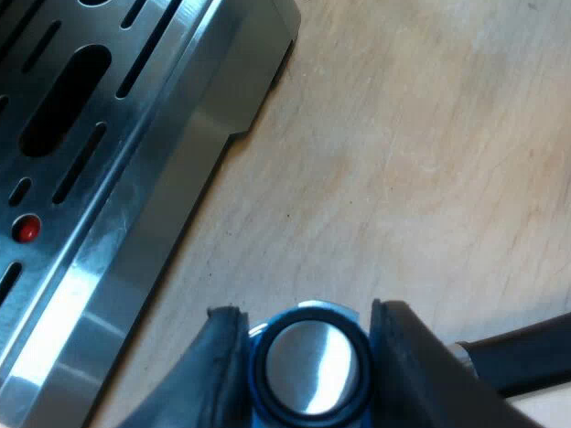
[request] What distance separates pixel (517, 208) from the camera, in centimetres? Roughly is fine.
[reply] 22 cm.
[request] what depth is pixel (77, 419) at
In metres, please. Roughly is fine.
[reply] 0.19 m.
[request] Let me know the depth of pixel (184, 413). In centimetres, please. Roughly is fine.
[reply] 8 cm.
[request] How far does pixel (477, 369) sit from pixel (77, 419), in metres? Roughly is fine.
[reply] 0.14 m.
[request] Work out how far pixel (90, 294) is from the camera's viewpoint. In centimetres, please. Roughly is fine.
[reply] 18 cm.
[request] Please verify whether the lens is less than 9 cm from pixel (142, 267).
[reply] No.
